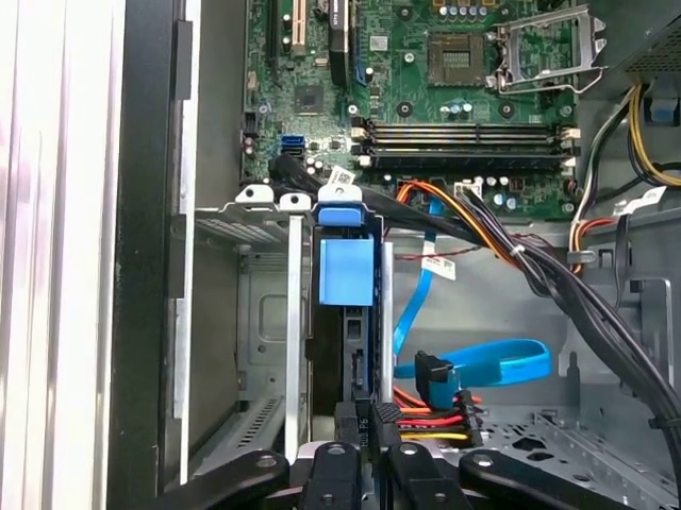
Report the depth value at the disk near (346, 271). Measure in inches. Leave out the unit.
6.6

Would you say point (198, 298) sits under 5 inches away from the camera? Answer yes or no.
no

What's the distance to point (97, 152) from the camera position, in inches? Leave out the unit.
6.1

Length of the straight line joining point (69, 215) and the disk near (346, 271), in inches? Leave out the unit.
4.2

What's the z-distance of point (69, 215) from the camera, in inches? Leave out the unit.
6.1

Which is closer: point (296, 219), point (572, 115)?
point (296, 219)

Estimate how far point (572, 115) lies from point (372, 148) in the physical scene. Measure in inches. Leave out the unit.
5.9

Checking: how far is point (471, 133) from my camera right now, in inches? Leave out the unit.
11.9

